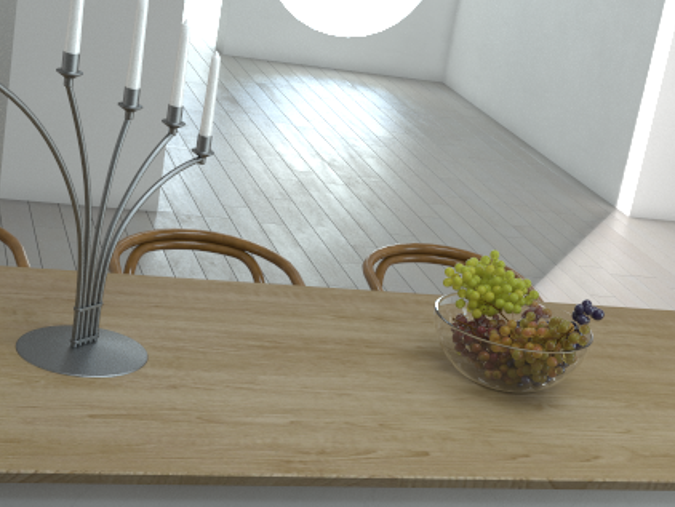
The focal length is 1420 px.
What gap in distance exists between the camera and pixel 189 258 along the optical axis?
611 cm

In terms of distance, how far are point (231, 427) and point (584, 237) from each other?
502 centimetres

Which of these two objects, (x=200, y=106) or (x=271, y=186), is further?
(x=200, y=106)

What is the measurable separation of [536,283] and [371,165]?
6.18 feet

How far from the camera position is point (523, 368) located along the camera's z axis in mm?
2968

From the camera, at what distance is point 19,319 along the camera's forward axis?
121 inches

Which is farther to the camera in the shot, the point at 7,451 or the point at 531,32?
the point at 531,32

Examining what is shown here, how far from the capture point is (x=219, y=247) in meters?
4.10

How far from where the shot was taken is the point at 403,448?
109 inches

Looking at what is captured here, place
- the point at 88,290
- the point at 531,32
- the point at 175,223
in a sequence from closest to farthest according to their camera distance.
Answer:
the point at 88,290, the point at 175,223, the point at 531,32

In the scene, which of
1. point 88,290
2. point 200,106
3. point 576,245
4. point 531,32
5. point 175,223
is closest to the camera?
point 88,290

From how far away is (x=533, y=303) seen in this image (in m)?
3.24

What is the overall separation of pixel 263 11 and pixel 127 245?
6875 mm

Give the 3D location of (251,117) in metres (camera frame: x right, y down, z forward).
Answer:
(-0.52, -0.84, 8.83)

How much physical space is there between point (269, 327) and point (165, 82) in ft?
11.1

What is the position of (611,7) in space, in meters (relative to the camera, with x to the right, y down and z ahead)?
(1.66, -1.49, 8.49)

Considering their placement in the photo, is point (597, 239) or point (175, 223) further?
point (597, 239)

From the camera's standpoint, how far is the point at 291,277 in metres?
3.93

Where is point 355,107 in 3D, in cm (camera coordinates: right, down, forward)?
(13, -98, 964)

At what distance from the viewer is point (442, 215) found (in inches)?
293

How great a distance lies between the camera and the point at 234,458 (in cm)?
261

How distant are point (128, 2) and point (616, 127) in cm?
326

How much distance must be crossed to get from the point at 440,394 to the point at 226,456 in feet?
2.02
